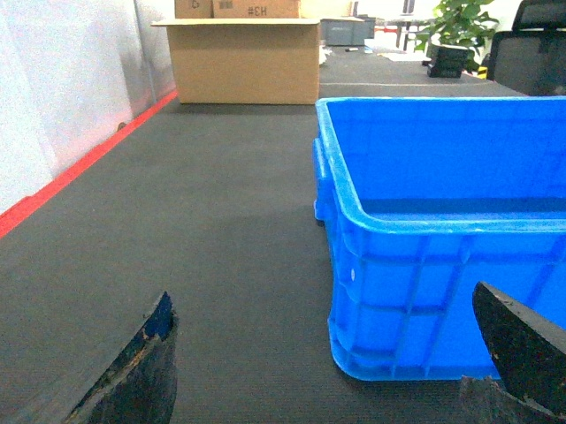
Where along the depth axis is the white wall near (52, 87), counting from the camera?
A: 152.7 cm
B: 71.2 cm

B

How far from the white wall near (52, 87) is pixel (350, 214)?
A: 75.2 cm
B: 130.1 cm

A

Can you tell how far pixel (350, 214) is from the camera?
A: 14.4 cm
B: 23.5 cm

B

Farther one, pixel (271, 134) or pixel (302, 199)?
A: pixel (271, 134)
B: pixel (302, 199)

A

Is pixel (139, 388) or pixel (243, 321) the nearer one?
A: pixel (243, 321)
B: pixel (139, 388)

B

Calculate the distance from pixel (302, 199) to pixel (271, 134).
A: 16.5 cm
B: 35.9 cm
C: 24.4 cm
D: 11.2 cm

B

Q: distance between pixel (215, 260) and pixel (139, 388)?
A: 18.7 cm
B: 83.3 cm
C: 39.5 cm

C

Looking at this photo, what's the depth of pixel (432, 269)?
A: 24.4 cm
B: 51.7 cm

A

